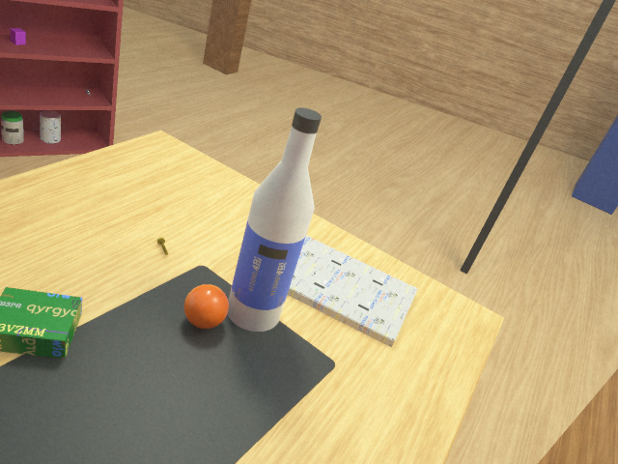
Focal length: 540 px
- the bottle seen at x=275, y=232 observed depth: 63.4 cm
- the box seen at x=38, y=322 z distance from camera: 60.4 cm
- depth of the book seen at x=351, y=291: 83.0 cm
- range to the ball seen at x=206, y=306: 66.9 cm
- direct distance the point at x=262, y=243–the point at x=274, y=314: 12.2 cm
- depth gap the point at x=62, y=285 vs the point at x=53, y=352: 10.0 cm
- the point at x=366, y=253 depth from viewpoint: 95.4 cm
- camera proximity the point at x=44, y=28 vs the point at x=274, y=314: the point at x=274, y=314
